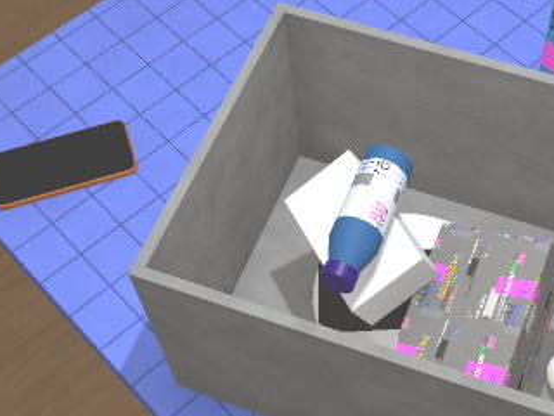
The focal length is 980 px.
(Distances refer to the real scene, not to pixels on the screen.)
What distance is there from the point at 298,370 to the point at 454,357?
131 mm

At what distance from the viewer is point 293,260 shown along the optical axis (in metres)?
1.01

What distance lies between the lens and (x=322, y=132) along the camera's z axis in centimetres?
102.7

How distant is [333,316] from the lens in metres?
0.94

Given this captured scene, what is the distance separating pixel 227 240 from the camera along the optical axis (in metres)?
0.93

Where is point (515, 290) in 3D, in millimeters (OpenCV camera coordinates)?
(200, 69, 812)

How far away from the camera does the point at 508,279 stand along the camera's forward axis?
0.82m

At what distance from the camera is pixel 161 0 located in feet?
4.03

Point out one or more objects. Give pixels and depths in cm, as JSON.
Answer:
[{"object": "bottle", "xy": [366, 215], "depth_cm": 80.3}, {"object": "phone", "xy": [61, 165], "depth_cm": 109.3}]

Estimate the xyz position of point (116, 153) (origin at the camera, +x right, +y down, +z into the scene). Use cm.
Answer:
(-17.4, -5.9, 109.6)

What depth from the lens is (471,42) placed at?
115.4 centimetres

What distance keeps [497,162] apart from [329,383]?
300 millimetres

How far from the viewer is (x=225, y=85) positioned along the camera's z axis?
1147 millimetres

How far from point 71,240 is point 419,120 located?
38.5 centimetres
